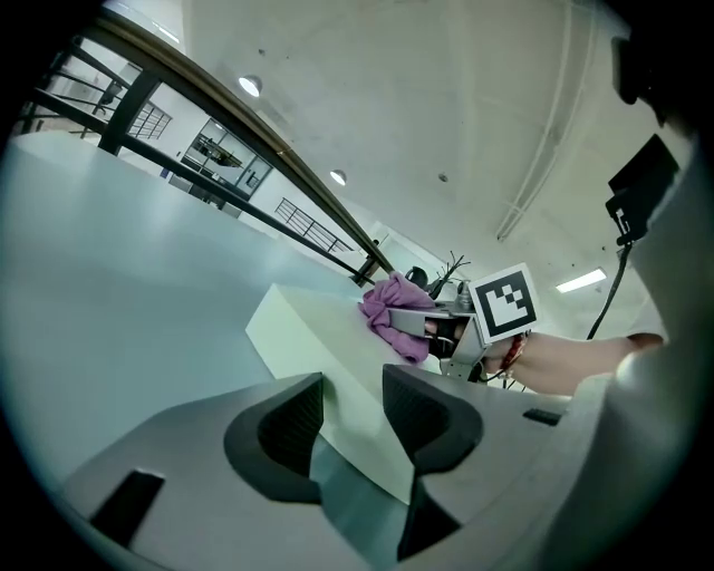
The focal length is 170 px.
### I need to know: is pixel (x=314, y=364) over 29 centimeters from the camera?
No.

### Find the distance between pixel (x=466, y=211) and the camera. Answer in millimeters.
Roughly 3408 millimeters from the viewpoint.

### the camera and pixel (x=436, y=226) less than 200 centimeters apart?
No.

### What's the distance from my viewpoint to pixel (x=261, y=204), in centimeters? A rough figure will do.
Around 561 centimeters.

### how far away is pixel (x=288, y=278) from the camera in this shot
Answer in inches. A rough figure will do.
Depth: 14 inches.

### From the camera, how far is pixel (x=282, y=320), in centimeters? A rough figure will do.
13 centimeters, roughly.

